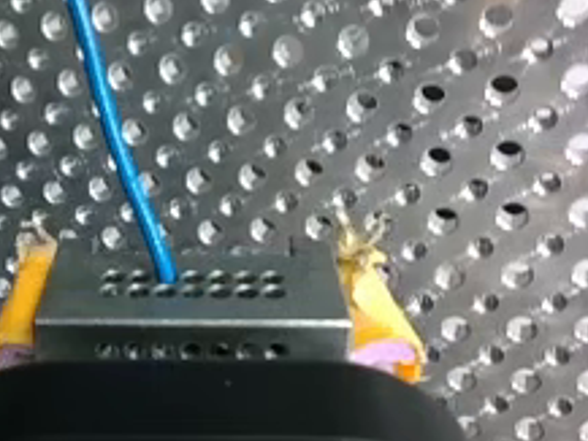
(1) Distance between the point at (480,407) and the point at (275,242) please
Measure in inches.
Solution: About 3.6 in.
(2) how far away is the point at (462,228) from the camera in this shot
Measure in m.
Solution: About 0.265 m.
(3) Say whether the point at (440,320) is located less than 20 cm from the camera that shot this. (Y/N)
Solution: N.
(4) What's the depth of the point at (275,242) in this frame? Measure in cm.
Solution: About 28.5 cm.
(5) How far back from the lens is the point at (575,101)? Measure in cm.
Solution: About 24.0 cm.
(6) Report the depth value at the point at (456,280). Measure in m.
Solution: About 0.274 m.
